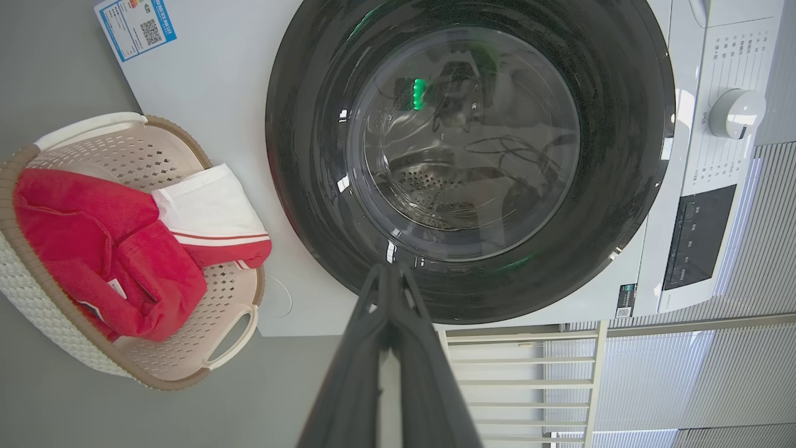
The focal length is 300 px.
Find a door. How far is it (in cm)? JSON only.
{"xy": [298, 155], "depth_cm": 37.7}
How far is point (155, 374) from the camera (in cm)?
33.7
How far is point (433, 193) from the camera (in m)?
0.42
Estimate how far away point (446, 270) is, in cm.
42.9
